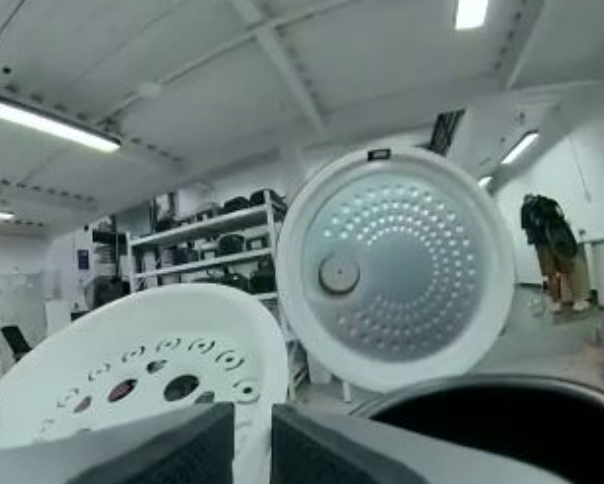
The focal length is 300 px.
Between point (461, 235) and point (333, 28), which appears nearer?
point (461, 235)

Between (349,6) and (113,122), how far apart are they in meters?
2.315

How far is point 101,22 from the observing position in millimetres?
1399

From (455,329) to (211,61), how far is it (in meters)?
2.490

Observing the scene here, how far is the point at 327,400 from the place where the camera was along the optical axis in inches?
94.31

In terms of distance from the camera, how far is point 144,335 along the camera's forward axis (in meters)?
0.185

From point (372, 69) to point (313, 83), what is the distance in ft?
1.816

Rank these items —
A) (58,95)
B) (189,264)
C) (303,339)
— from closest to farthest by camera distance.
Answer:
(303,339) < (58,95) < (189,264)

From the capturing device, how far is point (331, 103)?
3000 mm

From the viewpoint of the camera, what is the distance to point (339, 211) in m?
0.332

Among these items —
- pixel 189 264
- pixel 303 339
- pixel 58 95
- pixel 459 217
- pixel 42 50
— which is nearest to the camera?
pixel 303 339

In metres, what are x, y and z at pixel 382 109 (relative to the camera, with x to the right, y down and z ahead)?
(0.866, -1.390, 3.006)

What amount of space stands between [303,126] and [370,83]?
84.7 cm

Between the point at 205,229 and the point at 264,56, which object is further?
the point at 205,229

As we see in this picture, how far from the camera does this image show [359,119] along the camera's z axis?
3.066 m

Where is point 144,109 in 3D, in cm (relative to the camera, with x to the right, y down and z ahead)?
(-143.1, -127.3, 241.6)

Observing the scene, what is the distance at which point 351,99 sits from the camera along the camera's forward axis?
2.984 meters

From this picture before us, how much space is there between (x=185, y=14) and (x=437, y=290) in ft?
7.113

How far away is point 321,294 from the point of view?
31.6 cm

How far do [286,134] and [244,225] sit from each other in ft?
3.672

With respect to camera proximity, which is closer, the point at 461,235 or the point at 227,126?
the point at 461,235

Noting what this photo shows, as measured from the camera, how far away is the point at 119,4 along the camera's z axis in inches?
52.33

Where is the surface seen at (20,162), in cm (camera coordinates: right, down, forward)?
(-320.9, -99.8, 248.8)
